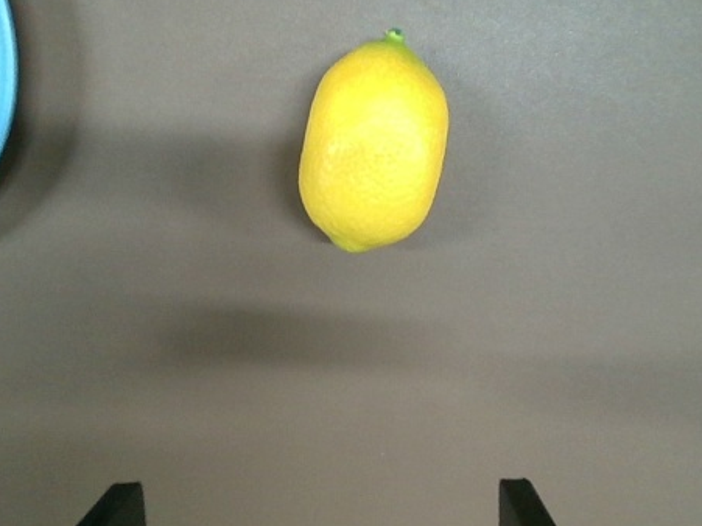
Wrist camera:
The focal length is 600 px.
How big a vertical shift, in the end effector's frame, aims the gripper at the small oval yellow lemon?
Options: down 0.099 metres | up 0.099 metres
up 0.099 metres

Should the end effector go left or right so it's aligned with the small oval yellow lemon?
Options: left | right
right

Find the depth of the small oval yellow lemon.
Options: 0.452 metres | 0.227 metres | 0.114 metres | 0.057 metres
0.227 metres

